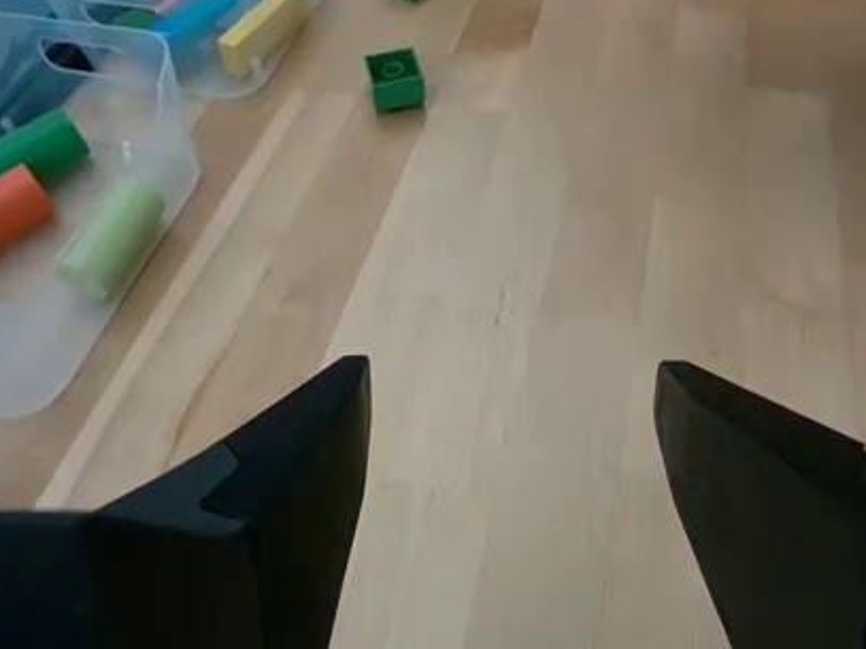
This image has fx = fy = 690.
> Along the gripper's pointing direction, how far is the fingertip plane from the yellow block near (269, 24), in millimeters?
387
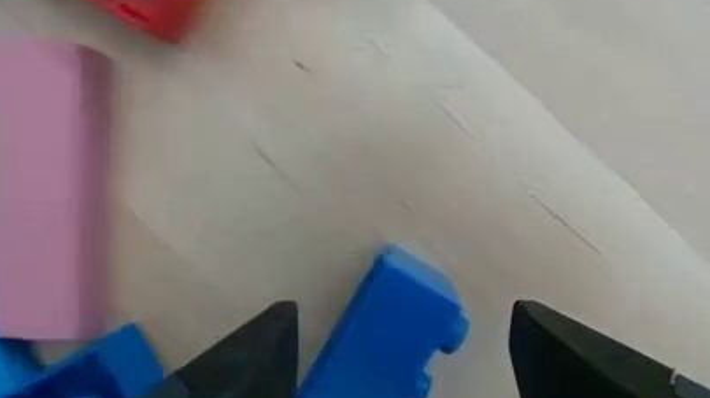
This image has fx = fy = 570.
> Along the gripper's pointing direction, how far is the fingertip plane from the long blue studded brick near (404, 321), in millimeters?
20
